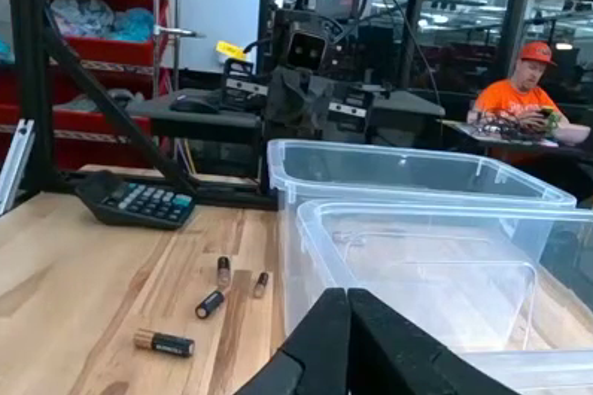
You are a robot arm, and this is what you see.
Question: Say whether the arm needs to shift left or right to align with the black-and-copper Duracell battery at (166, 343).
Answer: left

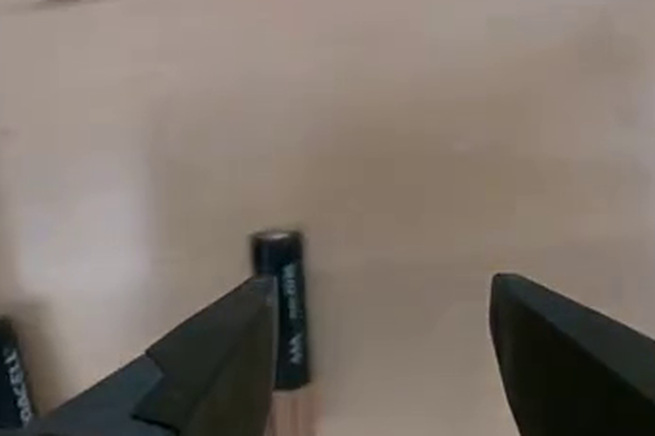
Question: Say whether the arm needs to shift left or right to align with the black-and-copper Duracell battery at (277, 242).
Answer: left

